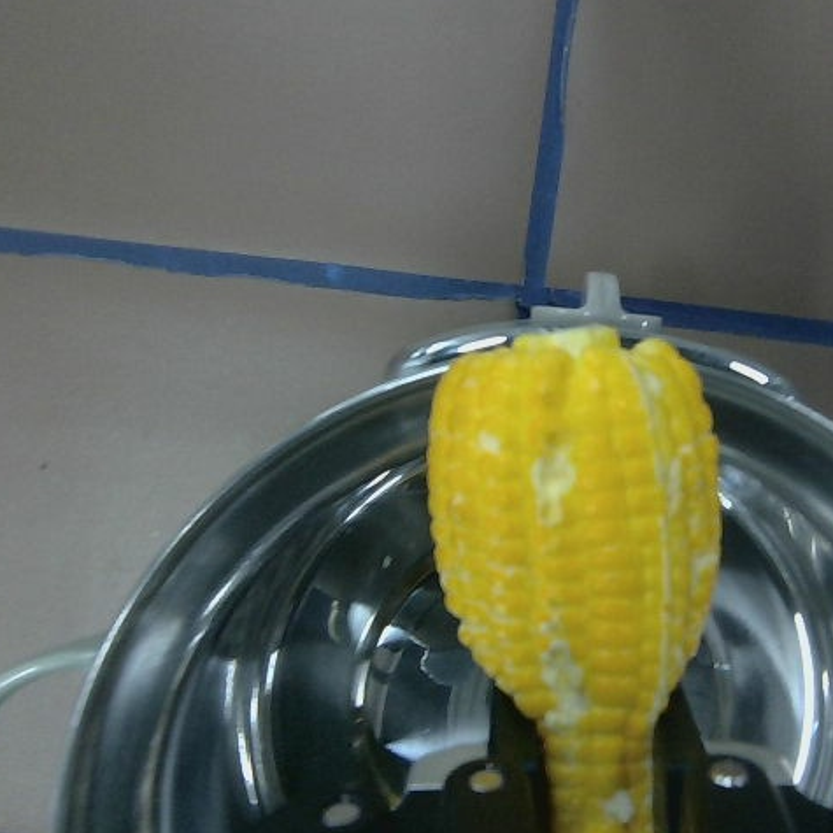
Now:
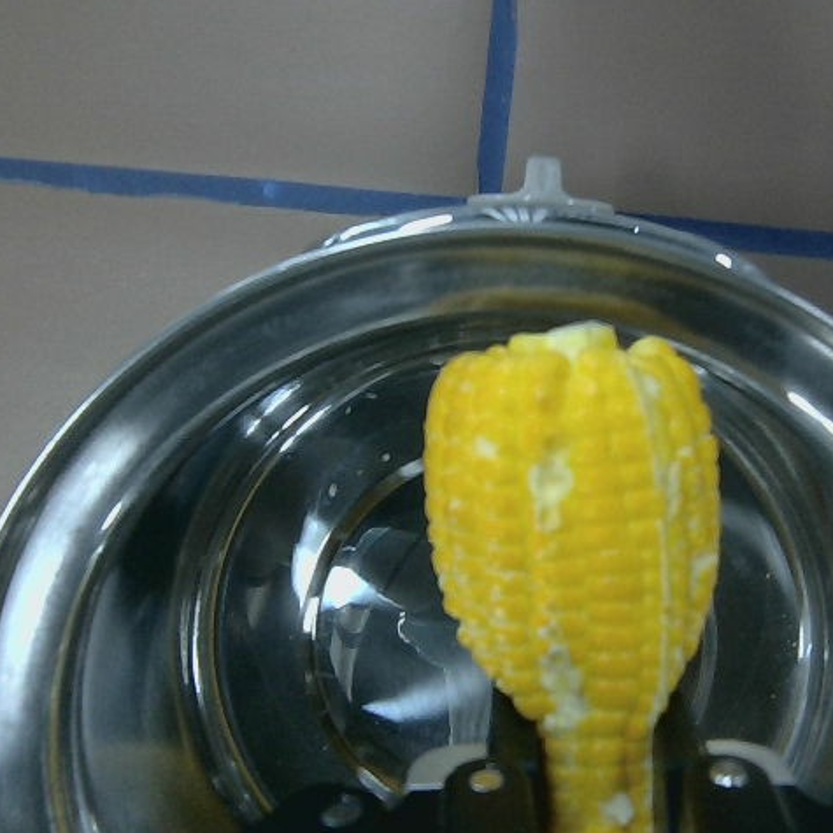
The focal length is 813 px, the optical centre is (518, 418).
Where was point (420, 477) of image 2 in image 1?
hidden
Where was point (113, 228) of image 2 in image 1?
[187, 305]
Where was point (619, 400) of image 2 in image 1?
moved
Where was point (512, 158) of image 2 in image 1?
[556, 248]
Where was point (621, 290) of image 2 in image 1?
hidden
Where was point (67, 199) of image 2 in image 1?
[145, 277]
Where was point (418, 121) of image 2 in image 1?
[471, 214]
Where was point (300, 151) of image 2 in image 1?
[363, 239]
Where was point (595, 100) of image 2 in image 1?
[633, 199]
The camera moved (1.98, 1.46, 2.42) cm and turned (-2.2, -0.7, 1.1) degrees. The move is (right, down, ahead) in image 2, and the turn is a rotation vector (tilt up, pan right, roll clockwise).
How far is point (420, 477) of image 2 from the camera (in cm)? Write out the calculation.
Same point in image 1: hidden, so can't triangulate
Depth by eye ≈ 25.2 cm
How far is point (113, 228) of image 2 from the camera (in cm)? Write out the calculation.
Same point in image 1: (187, 305)
Lens distortion: small
With the camera's turn undone = (187, 305) rotated by (2.2, 0.7, -1.1) degrees = (194, 280)
Disparity in x = 194 − 113 = 81 px
Pixels from centre = 194 − 518 = -324 px
Depth = (focal length × move right − pixels from centre × move ahead) / disparity = (813 × 1.98 − (-324) × 2.42) / 81 = (1609.74 − (-784.08)) / 81 = 2393.82 / 81 = 29.6 cm
